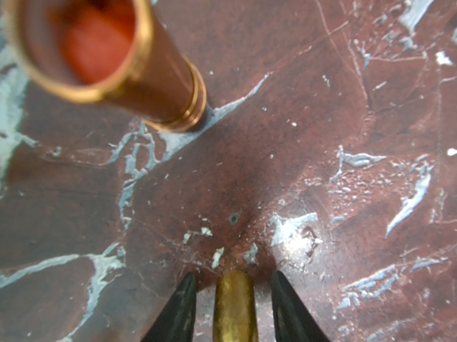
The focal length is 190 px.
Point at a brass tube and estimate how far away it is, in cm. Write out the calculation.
Location: (235, 319)
Edge pixels: (214, 306), (254, 306)
Span in pixels = 254 - 214 = 40 px
Real span: about 1.8 cm
Depth = focal length * real span / span in pixels = 190 * 1.8 / 40 = 8.6 cm
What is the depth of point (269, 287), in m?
0.100
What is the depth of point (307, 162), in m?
0.091
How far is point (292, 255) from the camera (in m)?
0.098
